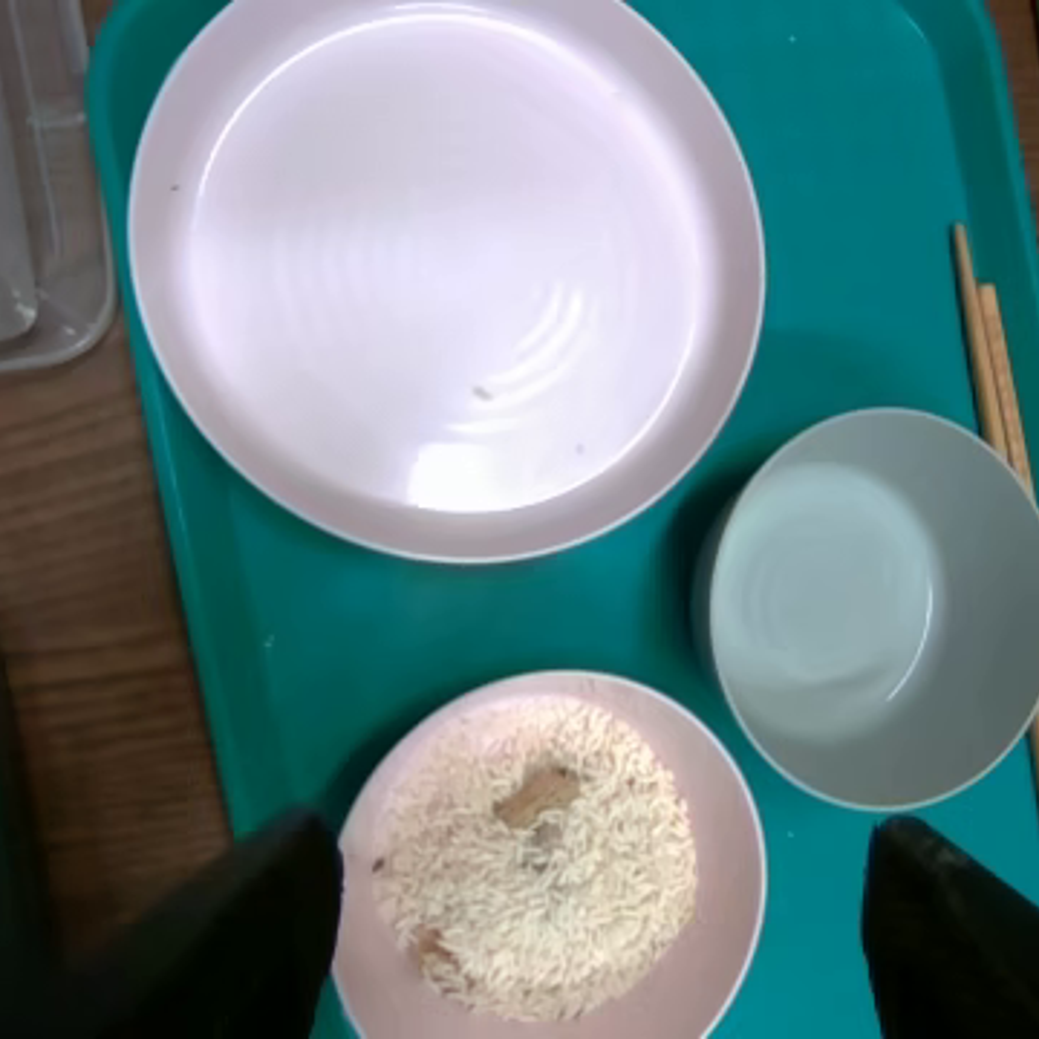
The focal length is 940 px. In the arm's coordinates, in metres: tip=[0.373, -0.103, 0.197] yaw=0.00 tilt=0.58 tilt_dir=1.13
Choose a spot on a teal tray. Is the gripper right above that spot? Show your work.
Teal tray: pixel (344, 633)
Where the gripper would land: (424, 670)
Offset right in the image ≈ -0.024 m
Offset up in the image ≈ 0.011 m
Image right, in the arm's axes = (cos(yaw), sin(yaw)) = (cos(0.00), sin(0.00)) = (1.000, 0.000)
Image up, in the arm's axes = (-sin(yaw), cos(yaw)) = (0.000, 1.000)
Move = offset right · image right + offset up · image up = -0.024 · (1.000, 0.000) + 0.011 · (0.000, 1.000) = (-0.024, 0.011) m
Target = tip + move = (0.373, -0.103) + (-0.024, 0.011) = (0.349, -0.092) m
Length of the move = √((-0.024)² + 0.011²) = 0.026 m
Lined up (within 0.02 m)? 0.026 ≥ 0.02, so no
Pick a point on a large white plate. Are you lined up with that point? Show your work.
Large white plate: pixel (445, 235)
Where the gripper would land: (424, 670)
Offset right in the image ≈ 0.003 m
Offset up in the image ≈ 0.135 m
Image right, in the arm's axes = (cos(yaw), sin(yaw)) = (cos(0.00), sin(0.00)) = (1.000, 0.000)
Image up, in the arm's axes = (-sin(yaw), cos(yaw)) = (0.000, 1.000)
Move = offset right · image right + offset up · image up = 0.003 · (1.000, 0.000) + 0.135 · (0.000, 1.000) = (0.003, 0.135) m
Target = tip + move = (0.373, -0.103) + (0.003, 0.135) = (0.376, 0.032) m
Length of the move = √(0.003² + 0.135²) = 0.135 m
Lined up (within 0.02 m)? 0.135 ≥ 0.02, so no
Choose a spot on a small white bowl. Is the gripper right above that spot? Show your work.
Small white bowl: pixel (875, 604)
Where the gripper would land: (424, 670)
Offset right in the image ≈ 0.154 m
Offset up in the image ≈ 0.021 m
Image right, in the arm's axes = (cos(yaw), sin(yaw)) = (cos(0.00), sin(0.00)) = (1.000, 0.000)
Image up, in the arm's axes = (-sin(yaw), cos(yaw)) = (0.000, 1.000)
Move = offset right · image right + offset up · image up = 0.154 · (1.000, 0.000) + 0.021 · (0.000, 1.000) = (0.154, 0.021) m
Target = tip + move = (0.373, -0.103) + (0.154, 0.021) = (0.527, -0.082) m
Length of the move = √(0.154² + 0.021²) = 0.155 m
Lined up (within 0.02 m)? 0.155 ≥ 0.02, so no
